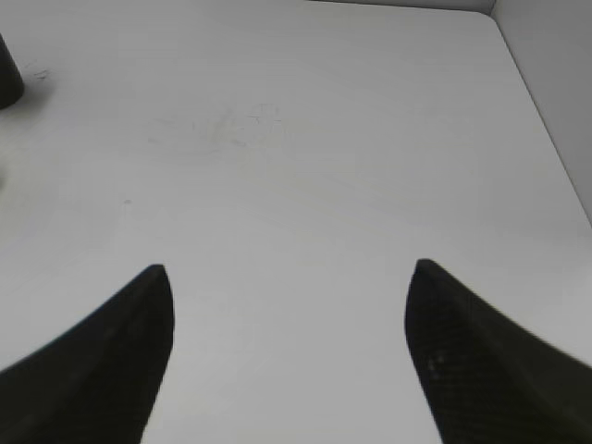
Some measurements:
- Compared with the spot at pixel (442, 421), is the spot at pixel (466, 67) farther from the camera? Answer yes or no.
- yes
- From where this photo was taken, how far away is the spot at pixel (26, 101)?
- 46.4 cm
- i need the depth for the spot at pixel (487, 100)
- 51.3 cm
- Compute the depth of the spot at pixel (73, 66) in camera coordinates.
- 50.3 cm
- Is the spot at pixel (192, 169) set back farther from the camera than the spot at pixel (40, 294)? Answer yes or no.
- yes
